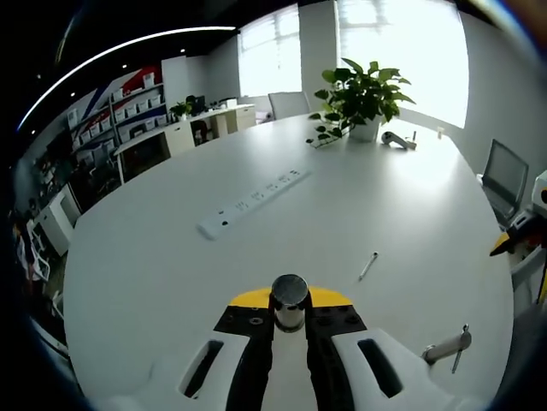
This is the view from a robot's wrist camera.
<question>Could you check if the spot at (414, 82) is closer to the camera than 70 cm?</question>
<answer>nope</answer>
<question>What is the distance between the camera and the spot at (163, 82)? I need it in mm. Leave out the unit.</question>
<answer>2913</answer>
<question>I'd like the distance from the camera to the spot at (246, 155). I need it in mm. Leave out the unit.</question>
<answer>577</answer>
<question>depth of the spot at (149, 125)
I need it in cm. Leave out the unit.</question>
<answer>313.0</answer>
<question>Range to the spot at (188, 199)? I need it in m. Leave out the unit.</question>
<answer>0.386</answer>
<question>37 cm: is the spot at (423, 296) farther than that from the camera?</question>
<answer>nope</answer>
